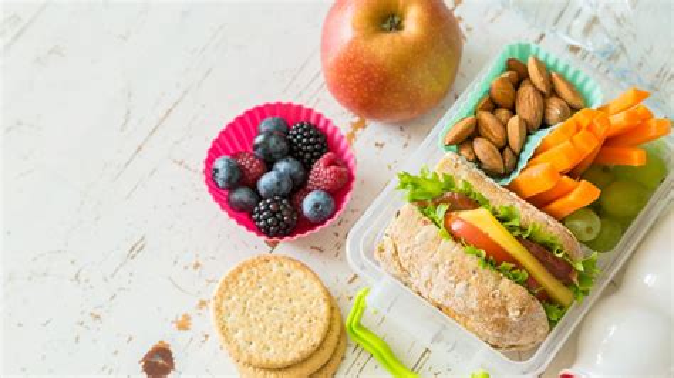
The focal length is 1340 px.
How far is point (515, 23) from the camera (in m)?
0.730
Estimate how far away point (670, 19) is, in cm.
70.8
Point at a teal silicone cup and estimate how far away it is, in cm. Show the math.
Pixel: (501, 68)
Edge pixels: (440, 139), (576, 68)
Size in pixels = √((576 - 440)² + (139 - 68)²) = 153 px
Physical size ≈ 7.9 cm
Distance = focal length · physical size / size in pixels = 1340 · 7.9 / 153 = 69.2 cm
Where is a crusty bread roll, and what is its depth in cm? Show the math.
Pixel: (464, 272)
Edge pixels: (403, 206), (543, 338)
Size in pixels = √((543 - 403)² + (338 - 206)²) = 192 px
Physical size ≈ 9.0 cm
Distance = focal length · physical size / size in pixels = 1340 · 9.0 / 192 = 62.8 cm
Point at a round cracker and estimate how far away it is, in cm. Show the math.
Pixel: (272, 311)
Edge pixels: (214, 313), (330, 310)
Size in pixels = √((330 - 214)² + (313 - 310)²) = 116 px
Physical size ≈ 5.9 cm
Distance = focal length · physical size / size in pixels = 1340 · 5.9 / 116 = 68.2 cm
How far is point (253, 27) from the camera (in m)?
0.734
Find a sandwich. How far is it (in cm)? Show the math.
Pixel: (484, 256)
Edge pixels: (398, 188), (566, 307)
Size in pixels = √((566 - 398)² + (307 - 188)²) = 206 px
Physical size ≈ 9.6 cm
Distance = focal length · physical size / size in pixels = 1340 · 9.6 / 206 = 62.4 cm
